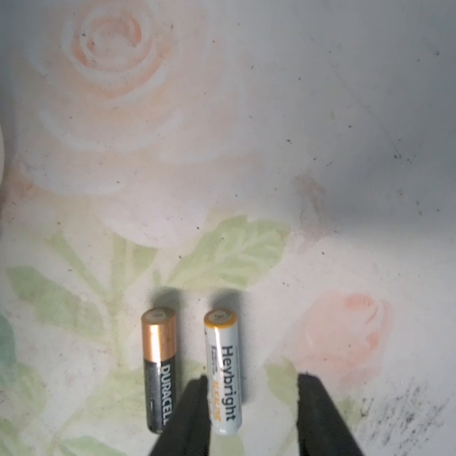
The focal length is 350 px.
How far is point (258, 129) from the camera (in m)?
0.144
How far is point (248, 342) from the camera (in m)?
0.158
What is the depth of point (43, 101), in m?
0.139
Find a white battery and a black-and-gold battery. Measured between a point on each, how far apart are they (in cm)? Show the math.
White battery: at (220, 320), depth ~ 14.6 cm
Black-and-gold battery: at (157, 318), depth ~ 14.5 cm
Difference in the image plane ~ 2.6 cm
Depth difference = 14.6 - 14.5 = 0.1 cm
Straight-line distance = sqrt(difference in the image plane**2 + depth difference**2) = sqrt(2.6**2 + 0.1**2) = 2.6 cm
